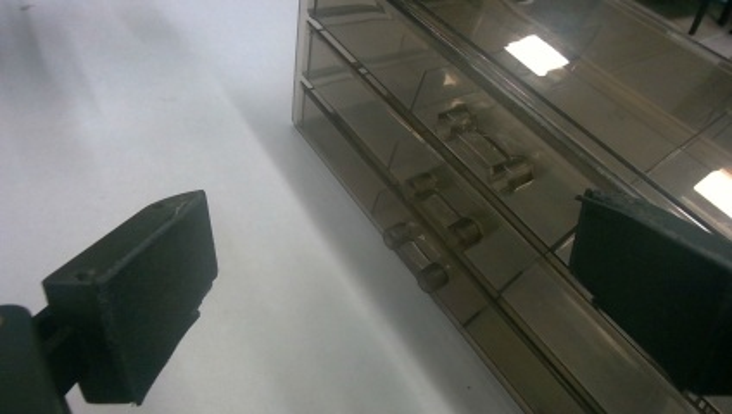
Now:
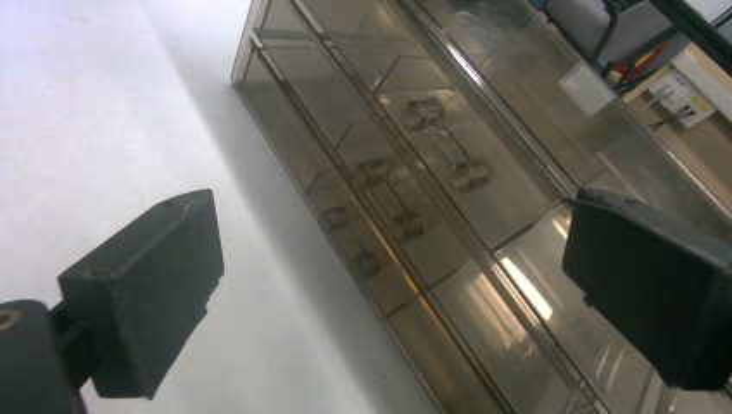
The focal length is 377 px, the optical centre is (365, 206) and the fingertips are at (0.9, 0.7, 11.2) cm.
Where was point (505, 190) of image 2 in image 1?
[557, 184]
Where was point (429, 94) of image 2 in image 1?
[457, 101]
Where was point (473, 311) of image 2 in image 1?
[548, 314]
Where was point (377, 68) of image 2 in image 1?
[408, 85]
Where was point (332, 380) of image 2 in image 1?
[413, 392]
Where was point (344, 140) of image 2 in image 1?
[393, 159]
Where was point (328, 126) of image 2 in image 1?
[378, 148]
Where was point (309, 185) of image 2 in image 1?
[372, 206]
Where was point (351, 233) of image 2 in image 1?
[416, 246]
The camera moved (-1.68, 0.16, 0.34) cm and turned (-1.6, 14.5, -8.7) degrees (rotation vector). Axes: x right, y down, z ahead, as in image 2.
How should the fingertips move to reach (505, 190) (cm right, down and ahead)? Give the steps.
In image 1: (557, 184)
Lens distortion: small
Without the rotation = (557, 184) rotated by (1.6, -14.5, 8.7) degrees = (451, 196)
Parallax in x = 451 - 505 = -54 px
Pixels from centre = 451 - 365 = 86 px
Depth = (focal length * move right - pixels from centre * move ahead) / parallax = (377 * (-1.68) - 86 * 0.34) / (-54) = (-633.36 - 29.24) / (-54) = -662.6 / (-54) = 12.3 cm
Right of the camera = (x - centre x) * depth / focal length = (505 - 365) * 12.3 / 377 = 4.6 cm
Down from the camera = (y - centre y) * depth / focal length = (190 - 206) * 12.3 / 377 = -0.5 cm
Offset = (right, down, depth) - fingertips = (4.6, -0.5, 12.3) - (0.9, 0.7, 11.2) = (3.7, -1.2, 1.1) cm
If I closed now, would that point be between the fingertips? maybe
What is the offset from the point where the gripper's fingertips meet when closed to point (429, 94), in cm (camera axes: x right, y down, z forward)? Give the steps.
In image 1: (457, 101)
Lens distortion: small
Without the rotation = (457, 101) rotated by (1.6, -14.5, 8.7) degrees = (376, 101)
Parallax in x = 376 - 429 = -53 px
Pixels from centre = 376 - 365 = 11 px
Depth = (focal length * move right - pixels from centre * move ahead) / parallax = (377 * (-1.68) - 11 * 0.34) / (-53) = (-633.36 - 3.74) / (-53) = -637.1 / (-53) = 12.0 cm
Right of the camera = (x - centre x) * depth / focal length = (429 - 365) * 12.0 / 377 = 2.0 cm
Down from the camera = (y - centre y) * depth / focal length = (94 - 206) * 12.0 / 377 = -3.6 cm
Offset = (right, down, depth) - fingertips = (2.0, -3.6, 12.0) - (0.9, 0.7, 11.2) = (1.1, -4.3, 0.8) cm
If I closed now, would that point be between the fingertips? no
